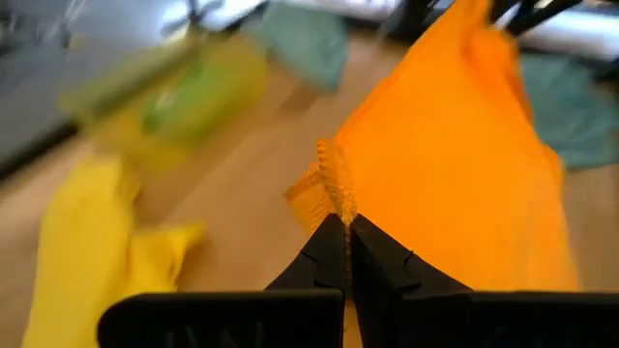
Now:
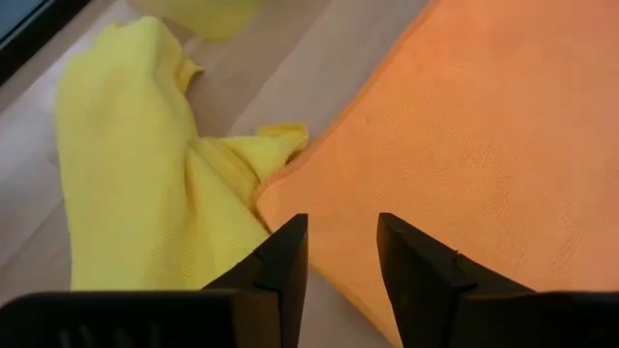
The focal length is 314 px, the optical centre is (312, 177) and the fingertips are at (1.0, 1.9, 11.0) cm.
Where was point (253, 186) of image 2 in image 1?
[169, 267]
